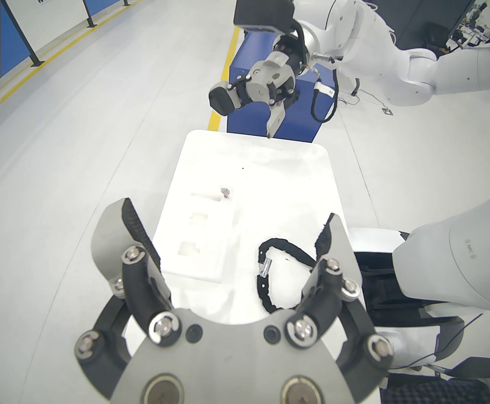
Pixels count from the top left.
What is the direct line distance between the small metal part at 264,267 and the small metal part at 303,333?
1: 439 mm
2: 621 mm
1
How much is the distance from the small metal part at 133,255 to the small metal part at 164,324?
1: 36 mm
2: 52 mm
1
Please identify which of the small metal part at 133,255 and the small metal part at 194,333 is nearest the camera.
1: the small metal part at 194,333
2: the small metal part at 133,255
1
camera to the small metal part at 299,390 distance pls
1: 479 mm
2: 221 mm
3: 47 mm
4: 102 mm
3
